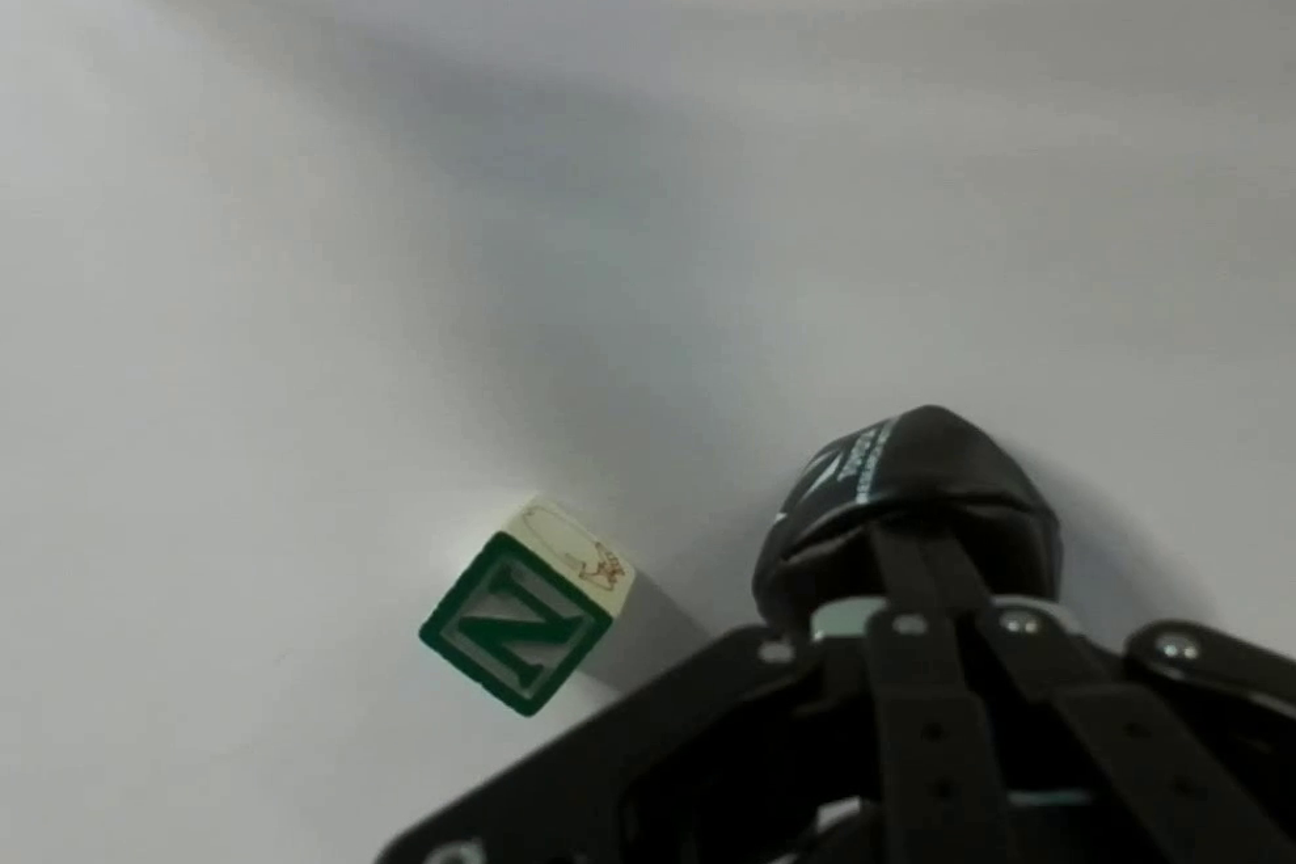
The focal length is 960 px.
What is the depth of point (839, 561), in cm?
16.7
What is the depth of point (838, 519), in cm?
16.8
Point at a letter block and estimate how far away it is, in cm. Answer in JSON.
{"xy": [518, 623], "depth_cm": 18.9}
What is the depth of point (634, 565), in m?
0.22
